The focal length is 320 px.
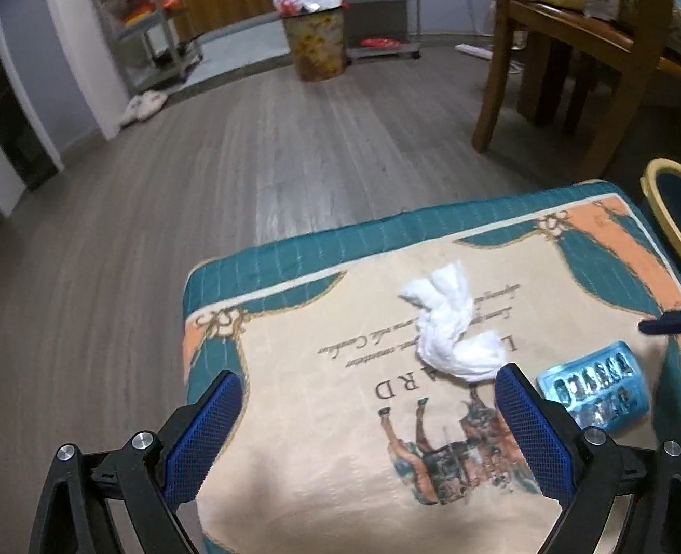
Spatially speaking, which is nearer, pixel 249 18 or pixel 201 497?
pixel 201 497

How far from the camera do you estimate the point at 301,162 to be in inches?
29.61

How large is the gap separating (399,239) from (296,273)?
0.093m

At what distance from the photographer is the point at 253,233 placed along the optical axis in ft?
2.091

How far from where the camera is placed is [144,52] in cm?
154.2

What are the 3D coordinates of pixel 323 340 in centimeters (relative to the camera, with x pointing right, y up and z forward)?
(-1.3, -4.7, 23.7)

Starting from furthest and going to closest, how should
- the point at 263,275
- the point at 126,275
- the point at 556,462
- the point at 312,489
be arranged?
the point at 126,275
the point at 263,275
the point at 312,489
the point at 556,462

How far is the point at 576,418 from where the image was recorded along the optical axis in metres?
0.163

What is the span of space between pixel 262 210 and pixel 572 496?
2.275 ft

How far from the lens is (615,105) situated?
0.940 ft

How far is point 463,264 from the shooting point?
0.254 meters

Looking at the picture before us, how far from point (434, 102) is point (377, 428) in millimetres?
973

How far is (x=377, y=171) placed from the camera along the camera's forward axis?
69.3cm

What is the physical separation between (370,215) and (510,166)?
378 millimetres

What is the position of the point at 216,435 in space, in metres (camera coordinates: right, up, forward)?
(-0.041, -0.050, 0.087)

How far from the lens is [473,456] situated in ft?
0.573

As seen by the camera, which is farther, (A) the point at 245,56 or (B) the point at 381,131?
(A) the point at 245,56

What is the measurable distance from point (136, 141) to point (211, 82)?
51.1cm

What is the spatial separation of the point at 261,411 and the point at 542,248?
0.277m

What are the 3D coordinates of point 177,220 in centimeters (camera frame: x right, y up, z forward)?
(-40.6, 13.9, 70.9)

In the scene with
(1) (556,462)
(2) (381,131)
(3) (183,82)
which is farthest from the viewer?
(3) (183,82)

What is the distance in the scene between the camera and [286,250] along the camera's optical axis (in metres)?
0.281

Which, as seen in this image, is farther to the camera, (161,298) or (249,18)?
(249,18)
